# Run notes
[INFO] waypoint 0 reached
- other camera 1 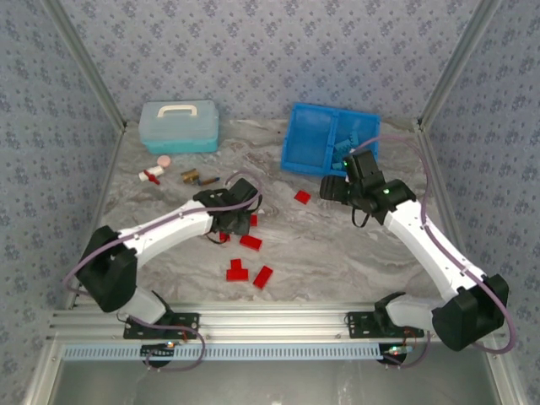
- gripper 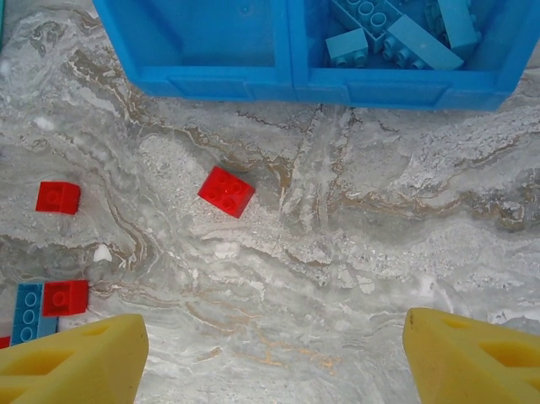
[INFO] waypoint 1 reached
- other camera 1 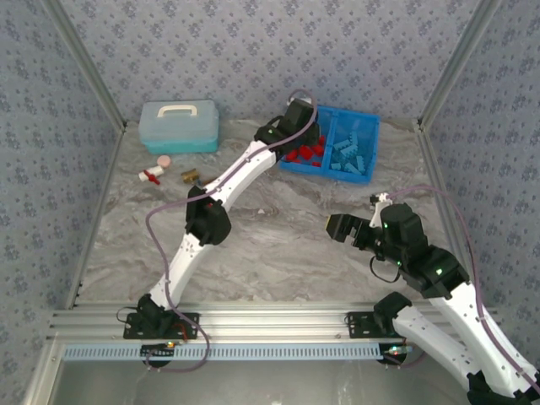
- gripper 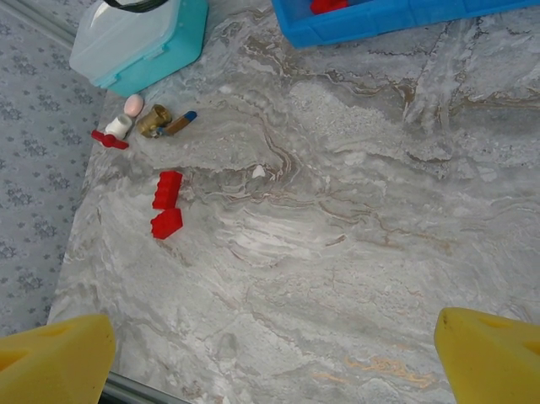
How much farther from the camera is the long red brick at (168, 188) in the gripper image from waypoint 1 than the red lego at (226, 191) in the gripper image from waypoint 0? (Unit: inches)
8.7 inches

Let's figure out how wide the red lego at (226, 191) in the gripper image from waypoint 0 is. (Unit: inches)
1.7 inches

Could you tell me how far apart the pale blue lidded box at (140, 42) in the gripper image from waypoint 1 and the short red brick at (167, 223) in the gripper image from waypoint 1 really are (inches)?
13.0 inches

